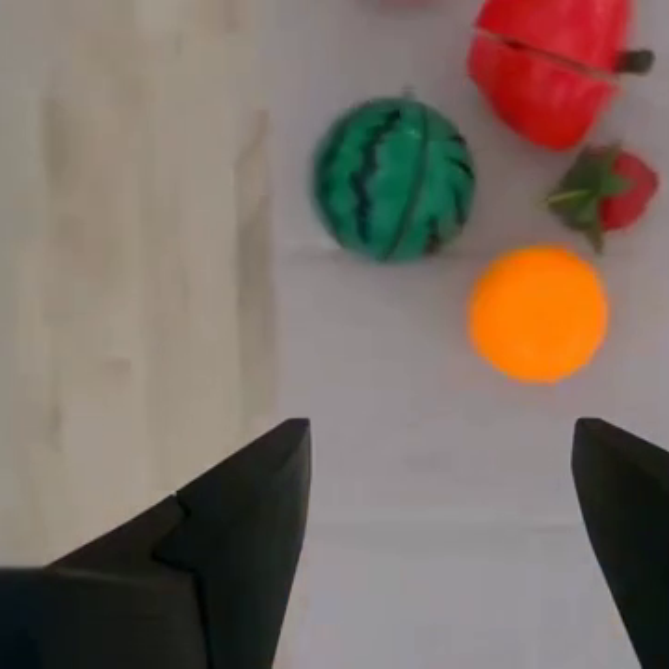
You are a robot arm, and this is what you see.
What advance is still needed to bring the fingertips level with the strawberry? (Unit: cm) The approach depth from the fingertips to the strawberry is about 13.5 cm.
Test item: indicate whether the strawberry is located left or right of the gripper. With the gripper as reference, the strawberry sits to the right.
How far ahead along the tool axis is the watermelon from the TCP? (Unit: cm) Ignoring sideways offset, the watermelon is ahead of the fingertips along the gripper's pointing direction by 11.4 cm.
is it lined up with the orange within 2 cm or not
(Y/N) N
